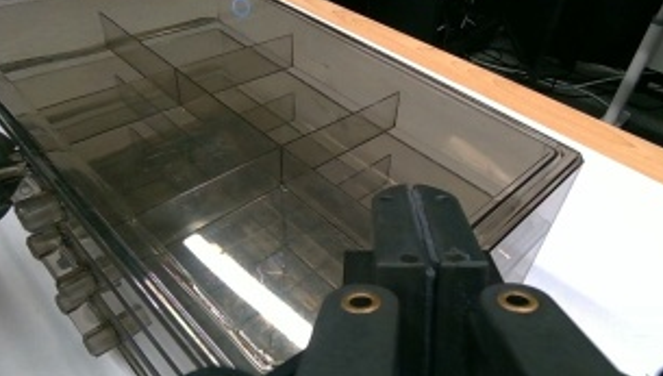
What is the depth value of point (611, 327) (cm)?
22.0cm.
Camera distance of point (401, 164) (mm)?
218mm.
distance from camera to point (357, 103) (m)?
0.228m.
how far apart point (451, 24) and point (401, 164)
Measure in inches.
72.7in.
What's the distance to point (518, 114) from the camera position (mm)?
389mm.
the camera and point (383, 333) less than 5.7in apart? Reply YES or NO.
YES.
